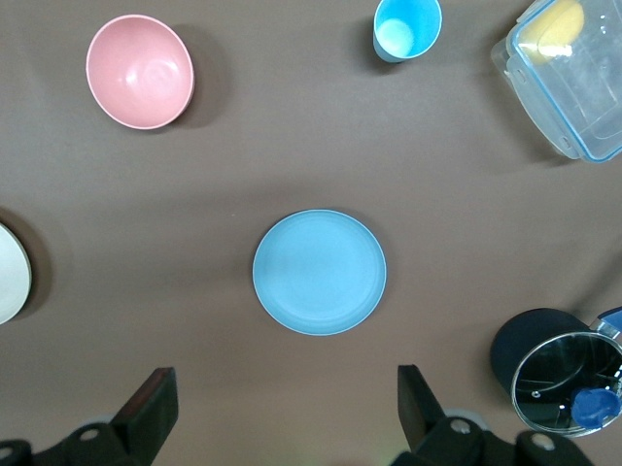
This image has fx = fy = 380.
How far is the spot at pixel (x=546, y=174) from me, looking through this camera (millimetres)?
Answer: Around 542 millimetres
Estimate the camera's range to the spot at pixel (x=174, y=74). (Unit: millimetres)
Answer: Around 512 millimetres
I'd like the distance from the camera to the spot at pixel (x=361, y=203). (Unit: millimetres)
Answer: Around 561 millimetres
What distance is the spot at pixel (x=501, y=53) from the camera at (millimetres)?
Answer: Around 496 millimetres
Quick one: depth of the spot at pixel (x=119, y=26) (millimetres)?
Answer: Around 474 millimetres
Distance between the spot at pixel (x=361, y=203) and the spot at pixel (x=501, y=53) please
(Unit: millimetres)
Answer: Around 272 millimetres
